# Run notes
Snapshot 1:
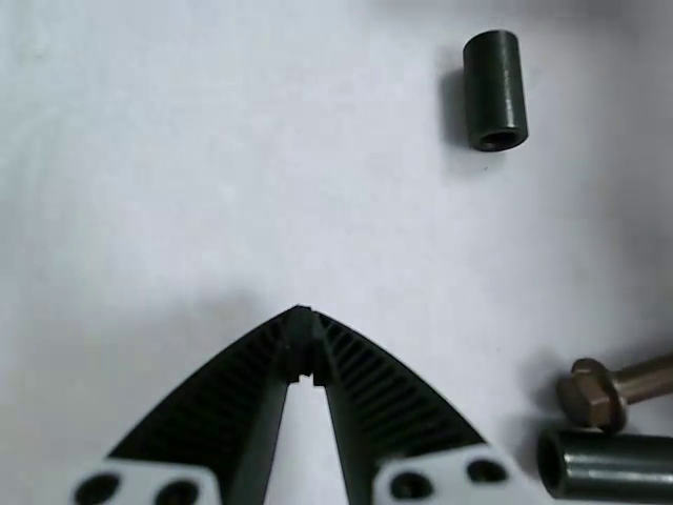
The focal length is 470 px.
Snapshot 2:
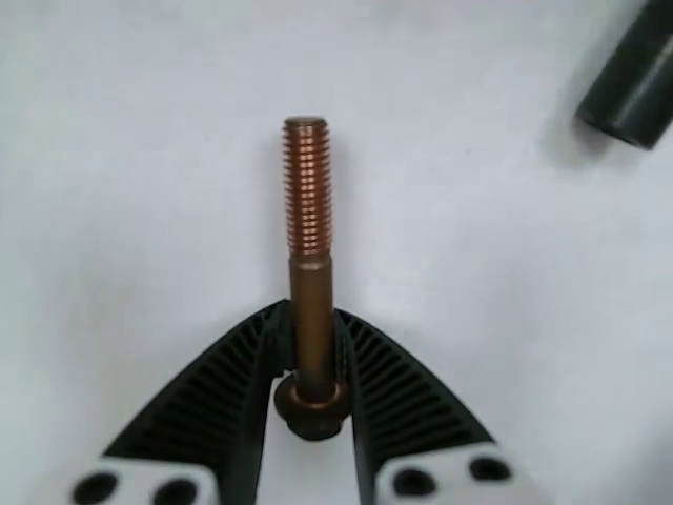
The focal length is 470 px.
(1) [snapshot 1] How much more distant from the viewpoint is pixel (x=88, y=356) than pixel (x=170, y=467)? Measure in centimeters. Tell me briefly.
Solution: Pixel (x=88, y=356) is farther by 6.9 cm.
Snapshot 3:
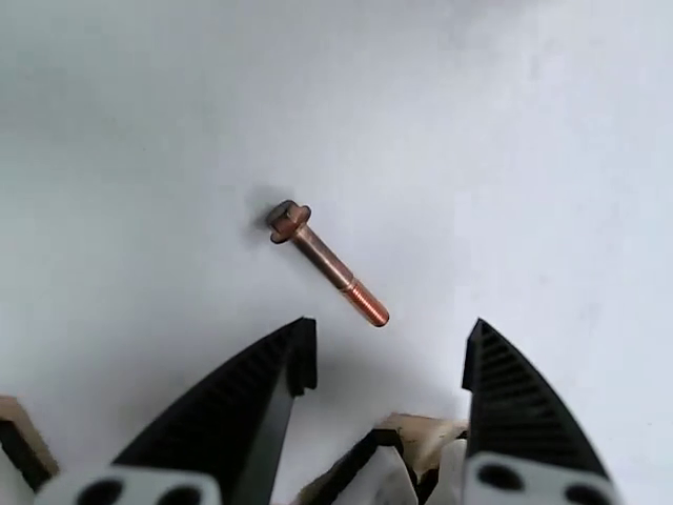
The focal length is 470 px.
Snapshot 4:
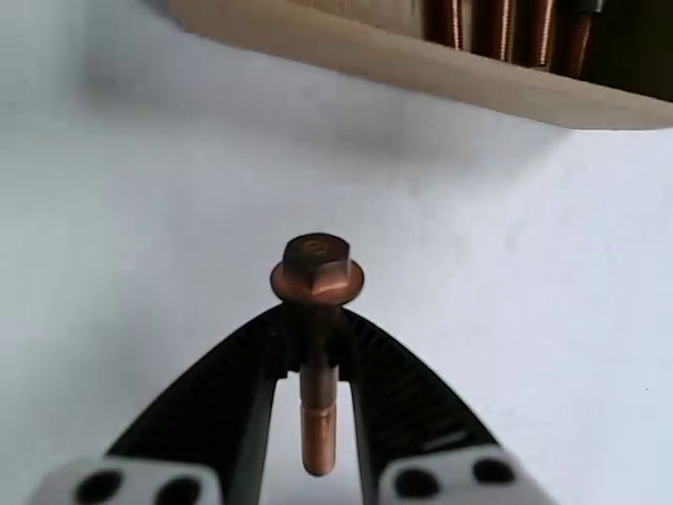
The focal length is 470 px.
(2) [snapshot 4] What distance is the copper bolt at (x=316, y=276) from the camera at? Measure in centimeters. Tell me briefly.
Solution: About 11.1 cm.
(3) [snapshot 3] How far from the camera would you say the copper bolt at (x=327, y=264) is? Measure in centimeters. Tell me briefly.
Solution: It's about 20.5 cm away.
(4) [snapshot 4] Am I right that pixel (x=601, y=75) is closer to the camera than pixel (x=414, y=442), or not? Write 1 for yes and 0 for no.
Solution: 0
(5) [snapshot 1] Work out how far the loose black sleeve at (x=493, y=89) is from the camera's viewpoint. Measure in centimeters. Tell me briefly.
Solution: I'd say 15.3 cm.
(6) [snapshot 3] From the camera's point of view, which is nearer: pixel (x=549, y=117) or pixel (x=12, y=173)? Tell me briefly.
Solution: Pixel (x=12, y=173), it seems.
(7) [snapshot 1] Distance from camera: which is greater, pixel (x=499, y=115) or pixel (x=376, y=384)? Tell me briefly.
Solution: Pixel (x=499, y=115) is deeper.
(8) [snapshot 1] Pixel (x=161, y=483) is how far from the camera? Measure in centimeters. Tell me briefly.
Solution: It's 7.2 cm away.
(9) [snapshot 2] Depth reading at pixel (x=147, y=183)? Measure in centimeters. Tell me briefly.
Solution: Pixel (x=147, y=183) sits about 11.7 cm away.
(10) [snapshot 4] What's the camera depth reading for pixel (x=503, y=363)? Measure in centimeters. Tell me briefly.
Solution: 25.5 cm, roughly.
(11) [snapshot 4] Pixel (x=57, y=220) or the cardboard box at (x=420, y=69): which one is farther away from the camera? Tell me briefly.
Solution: Pixel (x=57, y=220) is further away.
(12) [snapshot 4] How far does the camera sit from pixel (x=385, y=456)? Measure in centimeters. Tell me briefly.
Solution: Depth: 8.2 cm.
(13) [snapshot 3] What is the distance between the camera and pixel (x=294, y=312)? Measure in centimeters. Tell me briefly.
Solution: Close to 21.6 cm.
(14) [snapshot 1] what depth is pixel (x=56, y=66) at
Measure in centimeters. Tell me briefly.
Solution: Pixel (x=56, y=66) sits about 17.0 cm away.
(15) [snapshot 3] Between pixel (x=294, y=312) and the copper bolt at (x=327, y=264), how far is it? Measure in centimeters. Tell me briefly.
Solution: They're about 2.9 cm apart.
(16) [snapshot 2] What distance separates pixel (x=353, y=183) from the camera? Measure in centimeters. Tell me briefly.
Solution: Maybe 11.9 cm.
